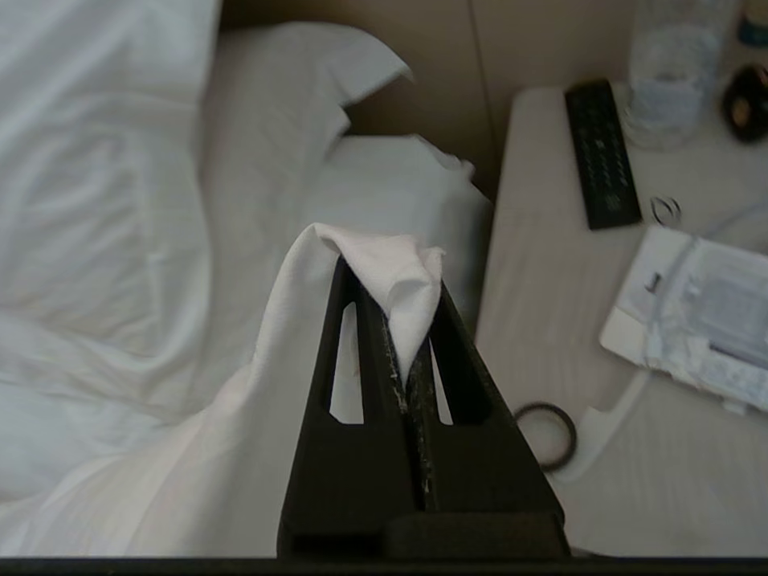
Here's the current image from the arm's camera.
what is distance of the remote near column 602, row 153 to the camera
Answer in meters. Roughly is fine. 0.54 meters
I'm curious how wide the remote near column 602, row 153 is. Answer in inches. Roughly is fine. 2 inches
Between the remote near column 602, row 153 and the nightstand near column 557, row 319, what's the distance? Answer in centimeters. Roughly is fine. 19 centimeters
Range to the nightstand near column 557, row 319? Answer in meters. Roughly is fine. 0.49 meters
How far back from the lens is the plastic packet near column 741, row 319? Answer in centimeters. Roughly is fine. 42 centimeters
